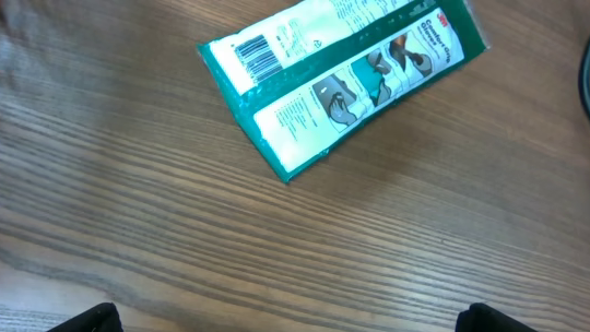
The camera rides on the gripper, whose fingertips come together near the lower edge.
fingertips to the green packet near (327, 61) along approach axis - 28.0 cm
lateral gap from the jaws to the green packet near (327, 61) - 3.0 cm right
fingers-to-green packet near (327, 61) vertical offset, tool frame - 4.1 cm up
